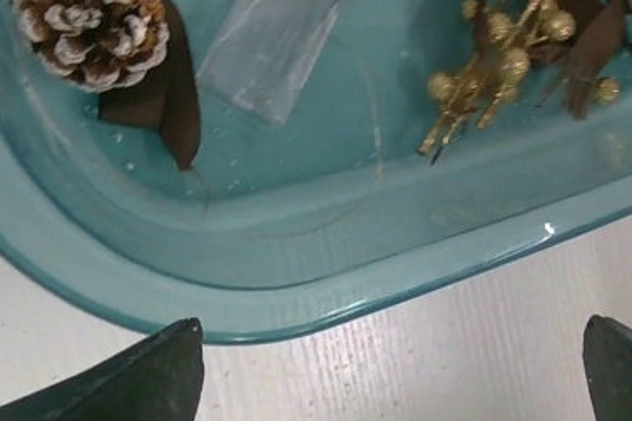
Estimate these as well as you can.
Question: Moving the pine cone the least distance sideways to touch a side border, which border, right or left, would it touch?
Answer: left

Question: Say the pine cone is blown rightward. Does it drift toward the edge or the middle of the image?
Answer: the middle

